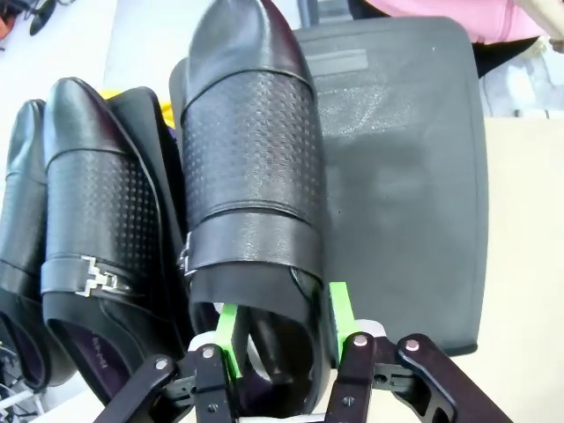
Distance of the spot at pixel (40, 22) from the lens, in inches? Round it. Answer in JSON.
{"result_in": 66}
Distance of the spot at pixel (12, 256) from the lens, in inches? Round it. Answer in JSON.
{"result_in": 8}
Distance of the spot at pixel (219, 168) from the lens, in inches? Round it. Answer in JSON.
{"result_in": 6}
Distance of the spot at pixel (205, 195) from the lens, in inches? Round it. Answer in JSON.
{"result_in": 6}
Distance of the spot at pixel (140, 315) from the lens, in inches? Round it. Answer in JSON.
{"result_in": 7}
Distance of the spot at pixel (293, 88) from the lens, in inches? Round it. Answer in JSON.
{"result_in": 6}
